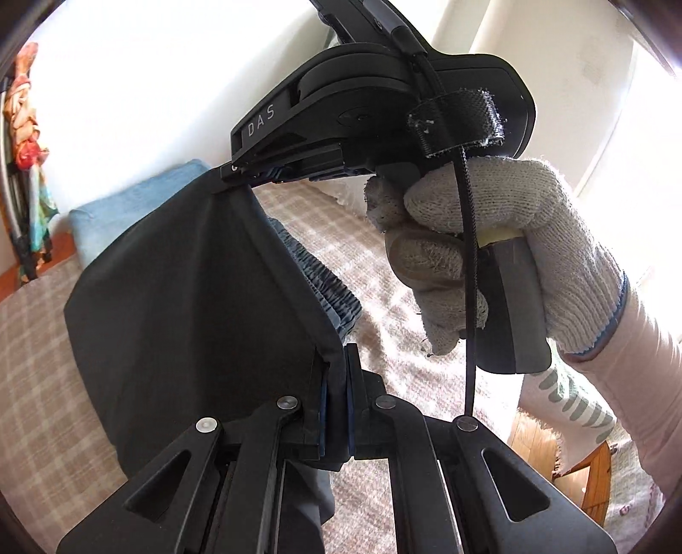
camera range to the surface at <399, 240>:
10 centimetres
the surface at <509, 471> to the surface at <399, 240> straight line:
9 centimetres
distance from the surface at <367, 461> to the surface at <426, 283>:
18 centimetres
